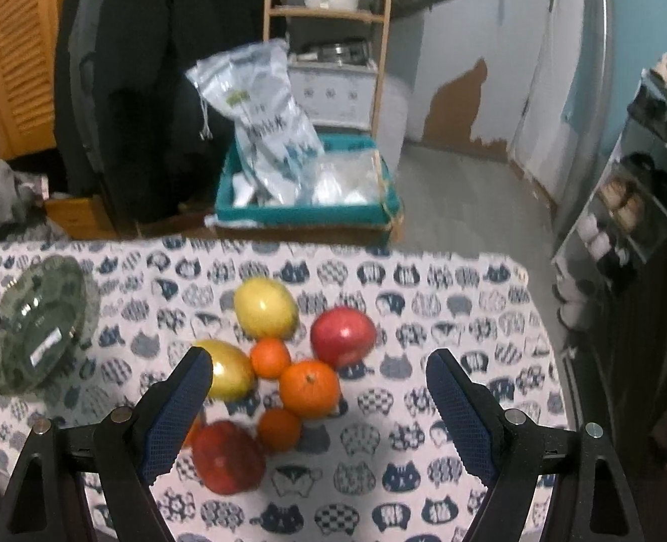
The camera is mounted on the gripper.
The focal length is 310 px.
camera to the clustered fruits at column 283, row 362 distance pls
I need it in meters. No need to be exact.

0.32 m

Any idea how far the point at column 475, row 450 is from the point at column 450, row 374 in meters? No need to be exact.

0.03 m

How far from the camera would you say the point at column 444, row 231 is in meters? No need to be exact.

1.13 m

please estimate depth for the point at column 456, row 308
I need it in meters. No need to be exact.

0.41 m

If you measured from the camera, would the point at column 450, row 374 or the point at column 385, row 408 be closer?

the point at column 450, row 374

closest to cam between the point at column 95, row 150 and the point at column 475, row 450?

the point at column 475, row 450

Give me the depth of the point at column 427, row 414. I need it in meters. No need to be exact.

0.32 m

